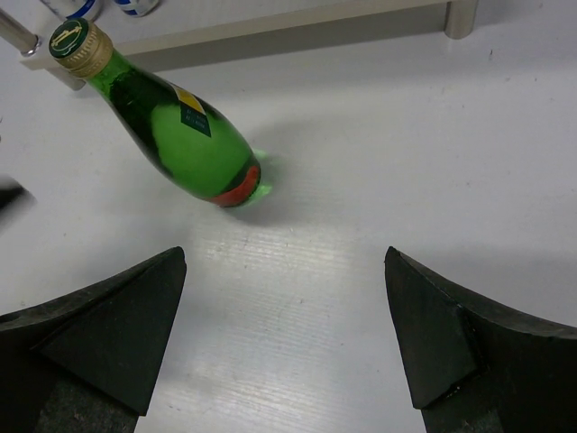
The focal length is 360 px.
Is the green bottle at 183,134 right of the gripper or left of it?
I'd say left.
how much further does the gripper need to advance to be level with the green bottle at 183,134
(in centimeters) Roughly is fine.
It's 11cm.
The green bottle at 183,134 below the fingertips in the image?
No.
